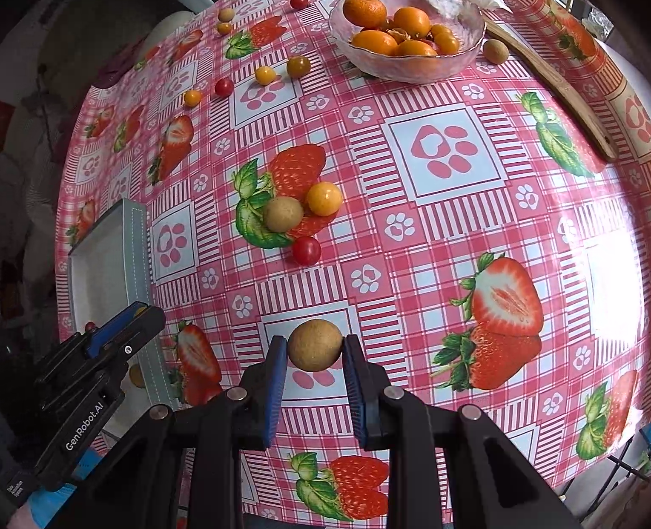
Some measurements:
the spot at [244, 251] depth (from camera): 0.20 meters.
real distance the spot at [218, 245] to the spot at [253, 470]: 0.21 meters.
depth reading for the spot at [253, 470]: 0.18 meters.
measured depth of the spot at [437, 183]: 0.16 meters.
